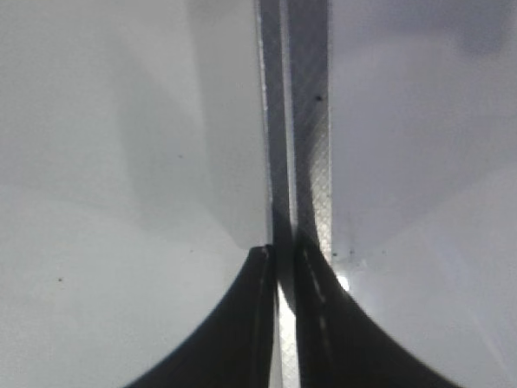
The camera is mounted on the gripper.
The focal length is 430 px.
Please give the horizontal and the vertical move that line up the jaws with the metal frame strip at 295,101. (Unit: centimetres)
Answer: right by 0.2; up by 4.7
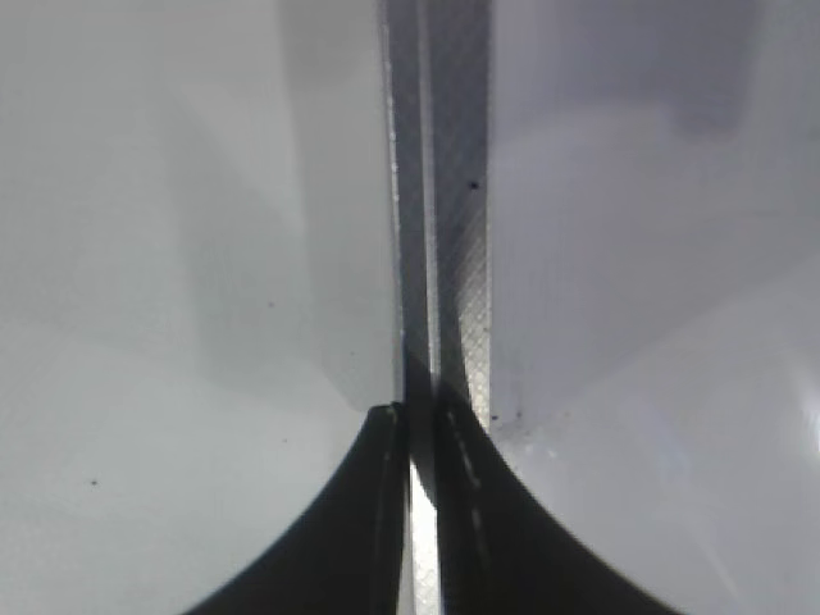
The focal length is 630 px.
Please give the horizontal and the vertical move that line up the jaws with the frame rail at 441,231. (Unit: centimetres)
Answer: right by 0.4; up by 4.0
